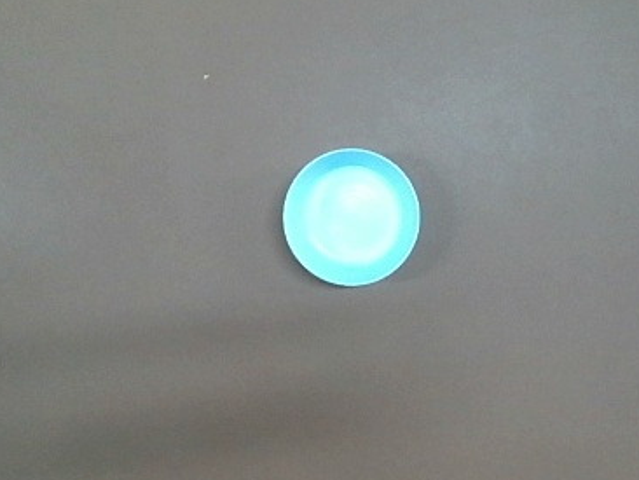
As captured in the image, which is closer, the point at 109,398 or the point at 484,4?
the point at 484,4

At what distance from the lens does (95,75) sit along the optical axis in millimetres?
651

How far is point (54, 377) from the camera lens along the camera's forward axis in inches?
26.36

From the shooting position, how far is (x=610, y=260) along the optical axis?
62.4 centimetres

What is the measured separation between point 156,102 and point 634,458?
57.4 centimetres

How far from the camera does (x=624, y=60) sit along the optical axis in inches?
24.19

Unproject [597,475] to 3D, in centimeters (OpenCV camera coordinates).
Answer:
(27.5, 23.3, 63.4)

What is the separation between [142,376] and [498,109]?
0.42 m

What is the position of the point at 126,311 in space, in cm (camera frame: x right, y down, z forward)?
(-18.6, 7.0, 66.1)

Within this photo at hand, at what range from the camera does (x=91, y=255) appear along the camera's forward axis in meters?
0.66

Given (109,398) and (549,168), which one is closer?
(549,168)

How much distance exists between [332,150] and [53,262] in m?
0.29

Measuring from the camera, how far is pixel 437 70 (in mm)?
628

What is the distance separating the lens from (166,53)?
0.65 metres

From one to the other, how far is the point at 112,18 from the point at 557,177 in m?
0.43

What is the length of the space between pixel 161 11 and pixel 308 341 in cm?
33.3

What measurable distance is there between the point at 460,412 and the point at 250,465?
21.4 centimetres

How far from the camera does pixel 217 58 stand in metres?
0.64

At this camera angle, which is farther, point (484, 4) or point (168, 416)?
point (168, 416)

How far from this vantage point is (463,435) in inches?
25.30

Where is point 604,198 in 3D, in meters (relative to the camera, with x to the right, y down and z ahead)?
(0.267, -0.039, 0.622)
